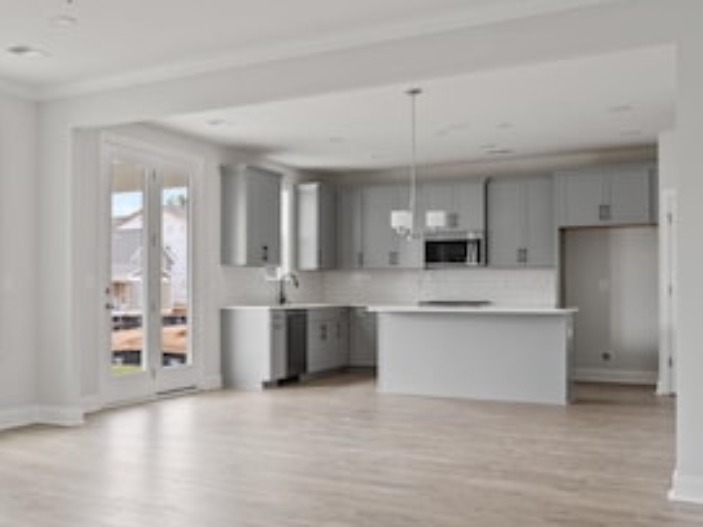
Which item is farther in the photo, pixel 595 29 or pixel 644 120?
pixel 644 120

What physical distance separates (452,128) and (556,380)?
257 cm

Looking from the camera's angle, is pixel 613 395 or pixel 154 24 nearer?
pixel 154 24

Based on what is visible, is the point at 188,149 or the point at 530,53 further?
the point at 188,149

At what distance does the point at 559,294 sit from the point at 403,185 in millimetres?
2317

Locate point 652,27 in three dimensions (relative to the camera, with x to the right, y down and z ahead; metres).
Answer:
(1.48, -1.21, 4.81)

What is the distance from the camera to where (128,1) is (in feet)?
15.1

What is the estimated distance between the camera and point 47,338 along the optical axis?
647cm

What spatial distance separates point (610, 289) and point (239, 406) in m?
5.11

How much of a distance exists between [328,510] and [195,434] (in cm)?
222

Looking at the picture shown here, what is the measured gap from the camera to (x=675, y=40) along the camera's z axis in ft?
15.7

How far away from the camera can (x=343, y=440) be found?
616 centimetres

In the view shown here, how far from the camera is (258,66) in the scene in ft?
18.8

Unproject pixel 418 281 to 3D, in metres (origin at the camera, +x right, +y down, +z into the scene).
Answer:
(0.81, 0.25, 11.63)

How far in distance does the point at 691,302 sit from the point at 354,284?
24.4 feet

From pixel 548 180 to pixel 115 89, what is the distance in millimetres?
6010

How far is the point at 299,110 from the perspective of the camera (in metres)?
7.59

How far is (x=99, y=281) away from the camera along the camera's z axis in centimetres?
705

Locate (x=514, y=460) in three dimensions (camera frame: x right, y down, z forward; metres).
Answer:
(0.97, 1.24, 5.64)

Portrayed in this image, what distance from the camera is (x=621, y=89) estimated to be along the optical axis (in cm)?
732

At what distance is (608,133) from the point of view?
9287 millimetres
